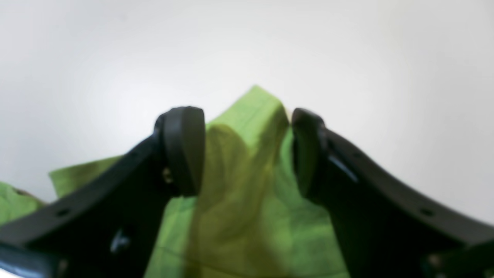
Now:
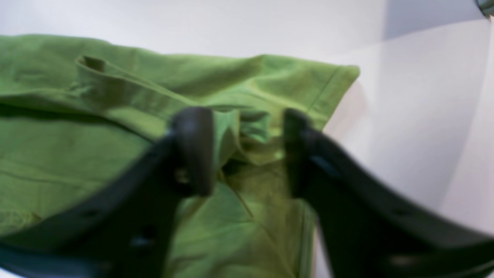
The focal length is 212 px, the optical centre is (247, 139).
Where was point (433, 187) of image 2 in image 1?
out of view
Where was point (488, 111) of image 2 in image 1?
out of view
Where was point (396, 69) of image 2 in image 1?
out of view
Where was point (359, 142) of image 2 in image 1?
out of view
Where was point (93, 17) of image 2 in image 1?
out of view
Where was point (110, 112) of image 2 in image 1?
out of view
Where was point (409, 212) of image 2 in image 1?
on the gripper
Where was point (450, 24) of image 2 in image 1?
out of view
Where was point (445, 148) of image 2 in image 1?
out of view
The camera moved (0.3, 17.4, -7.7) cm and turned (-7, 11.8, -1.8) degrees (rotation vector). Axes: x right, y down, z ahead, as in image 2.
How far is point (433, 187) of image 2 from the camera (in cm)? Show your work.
In image 1: out of view, so can't triangulate
Depth by eye ≈ 19.5 cm
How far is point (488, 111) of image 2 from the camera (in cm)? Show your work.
In image 1: out of view, so can't triangulate
Depth by eye ≈ 21.0 cm
